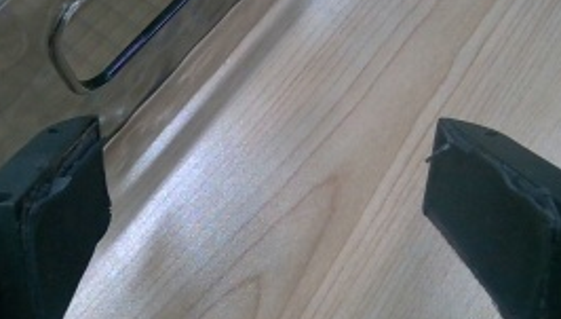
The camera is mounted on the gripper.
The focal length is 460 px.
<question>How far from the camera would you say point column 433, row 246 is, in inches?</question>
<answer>5.8 inches.</answer>
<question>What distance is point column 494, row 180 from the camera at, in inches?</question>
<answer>About 3.4 inches from the camera.</answer>
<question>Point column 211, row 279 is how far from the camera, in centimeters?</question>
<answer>About 13.5 centimeters.</answer>
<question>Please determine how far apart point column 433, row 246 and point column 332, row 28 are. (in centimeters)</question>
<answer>About 8.2 centimeters apart.</answer>
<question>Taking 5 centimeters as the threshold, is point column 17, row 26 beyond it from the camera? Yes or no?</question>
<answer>Yes.</answer>
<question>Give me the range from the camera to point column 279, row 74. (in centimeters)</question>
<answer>That's 16.0 centimeters.</answer>
